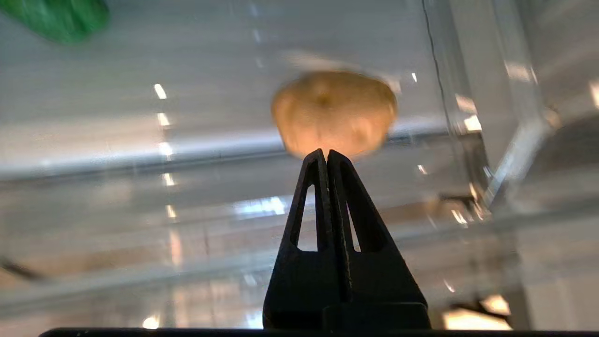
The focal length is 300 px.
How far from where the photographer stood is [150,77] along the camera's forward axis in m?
0.26

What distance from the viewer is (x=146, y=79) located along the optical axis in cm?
26.4

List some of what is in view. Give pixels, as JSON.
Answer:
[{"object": "potato", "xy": [334, 112]}]
